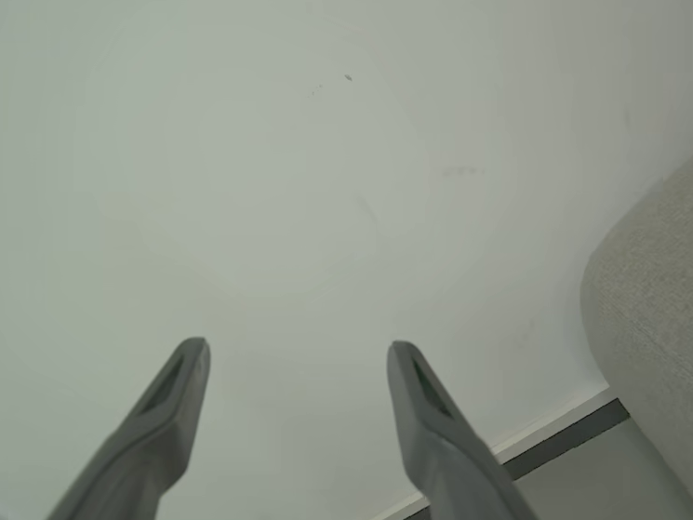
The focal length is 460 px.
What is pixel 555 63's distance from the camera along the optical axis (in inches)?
20.40

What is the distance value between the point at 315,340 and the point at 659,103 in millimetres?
478

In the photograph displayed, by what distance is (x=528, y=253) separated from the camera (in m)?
0.58

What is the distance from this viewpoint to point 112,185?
0.57 meters

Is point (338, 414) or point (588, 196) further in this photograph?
point (338, 414)

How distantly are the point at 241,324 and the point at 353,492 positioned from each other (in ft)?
1.17

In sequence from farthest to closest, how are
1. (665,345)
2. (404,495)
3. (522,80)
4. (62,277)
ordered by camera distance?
(404,495) → (62,277) → (522,80) → (665,345)

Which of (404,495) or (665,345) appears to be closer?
(665,345)

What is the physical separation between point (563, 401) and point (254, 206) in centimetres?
50.8

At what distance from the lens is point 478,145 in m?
0.55

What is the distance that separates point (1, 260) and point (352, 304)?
0.51 metres

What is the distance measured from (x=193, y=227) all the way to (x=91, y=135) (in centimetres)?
16.3

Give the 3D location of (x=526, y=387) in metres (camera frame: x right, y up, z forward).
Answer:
(0.254, -0.181, 0.648)

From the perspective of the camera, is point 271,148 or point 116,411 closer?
point 271,148

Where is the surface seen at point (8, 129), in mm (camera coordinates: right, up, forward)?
(-425, 166, 555)

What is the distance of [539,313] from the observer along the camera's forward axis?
0.61 m

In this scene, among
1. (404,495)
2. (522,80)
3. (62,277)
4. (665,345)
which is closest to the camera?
(665,345)

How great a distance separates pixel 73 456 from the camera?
28.49 inches

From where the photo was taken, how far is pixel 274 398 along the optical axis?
2.199 feet

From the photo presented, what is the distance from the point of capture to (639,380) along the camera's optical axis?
1.115 feet

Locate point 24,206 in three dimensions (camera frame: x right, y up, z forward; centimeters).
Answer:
(-43.4, 7.5, 58.6)

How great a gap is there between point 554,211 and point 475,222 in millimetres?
90

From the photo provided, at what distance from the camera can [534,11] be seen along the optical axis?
0.50m
